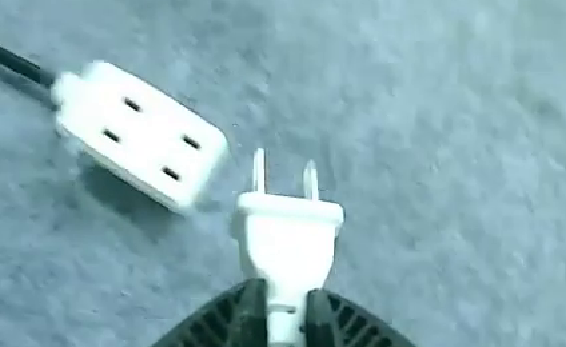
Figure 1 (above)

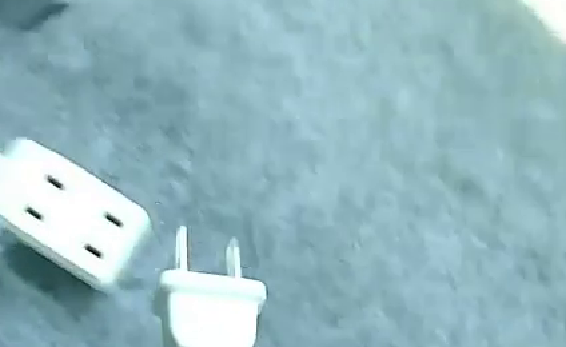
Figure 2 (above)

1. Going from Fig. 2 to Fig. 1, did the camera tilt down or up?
Down
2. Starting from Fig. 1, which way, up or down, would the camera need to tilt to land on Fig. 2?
Up
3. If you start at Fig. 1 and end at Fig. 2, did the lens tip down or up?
Up
